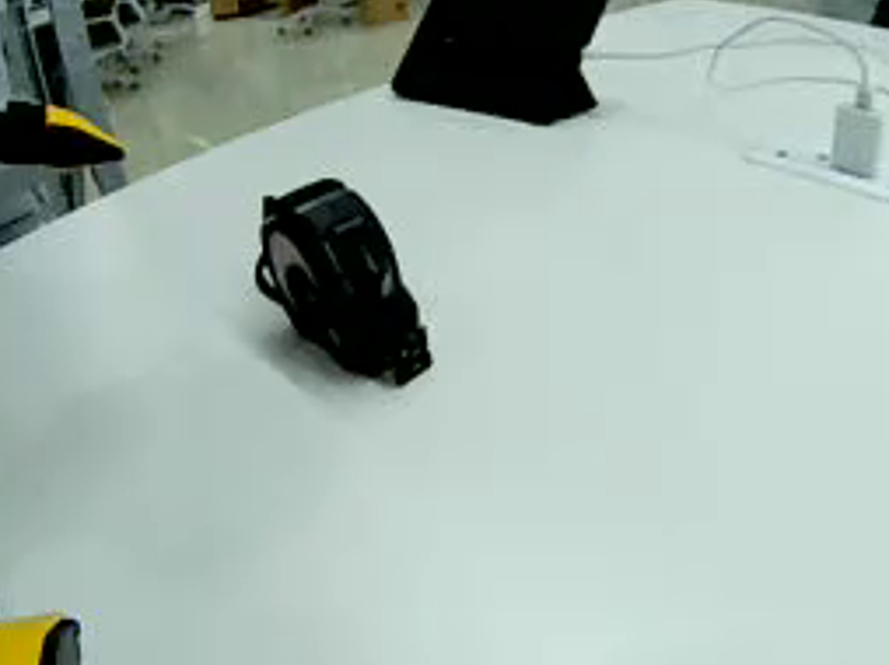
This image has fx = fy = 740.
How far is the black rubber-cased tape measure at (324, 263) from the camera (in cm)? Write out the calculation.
True size ≈ 9.9 cm
Endpoints: (294, 193), (372, 377)
Size in the image = √((372 - 294)² + (377 - 193)²) = 200 px
Distance = focal length × true size / size in the image = 740 × 9.9 / 200 = 36.6 cm
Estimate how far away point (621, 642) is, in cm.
22.7
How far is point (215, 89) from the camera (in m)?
3.374
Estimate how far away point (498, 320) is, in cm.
40.1
